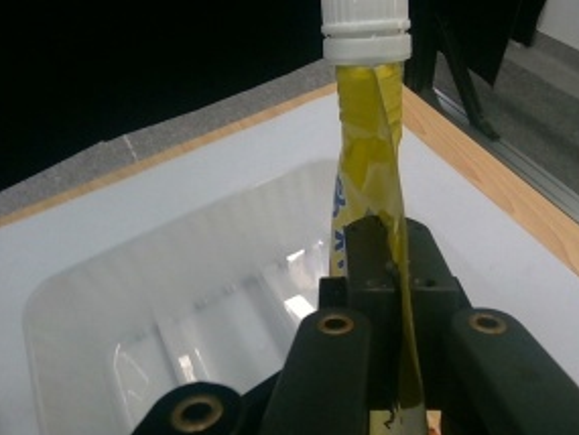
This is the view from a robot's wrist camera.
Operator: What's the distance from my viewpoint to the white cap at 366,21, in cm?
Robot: Close to 9.5 centimetres.
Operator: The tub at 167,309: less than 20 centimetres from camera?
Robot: No
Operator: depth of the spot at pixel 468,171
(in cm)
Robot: 45.6 centimetres.
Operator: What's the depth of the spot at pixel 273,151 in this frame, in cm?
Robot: Looks like 48.9 centimetres.
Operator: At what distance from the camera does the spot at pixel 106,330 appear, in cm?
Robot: 34.5 centimetres or so.
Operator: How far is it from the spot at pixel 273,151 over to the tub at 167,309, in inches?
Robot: Approximately 8.2 inches.
